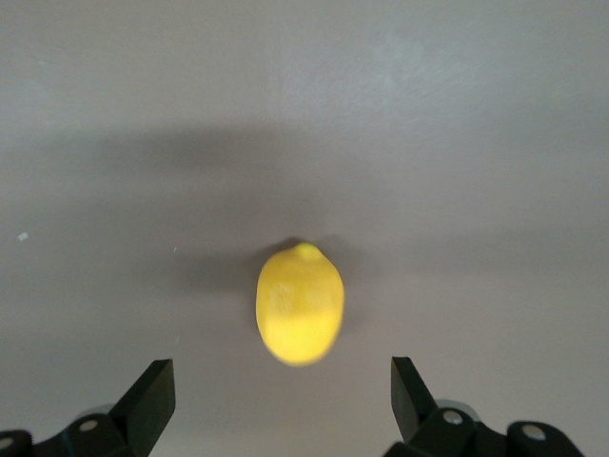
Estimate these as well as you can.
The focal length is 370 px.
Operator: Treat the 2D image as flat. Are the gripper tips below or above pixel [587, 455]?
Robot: above
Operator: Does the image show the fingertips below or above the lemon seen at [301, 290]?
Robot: below
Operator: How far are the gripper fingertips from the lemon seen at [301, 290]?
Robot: roughly 0.081 metres
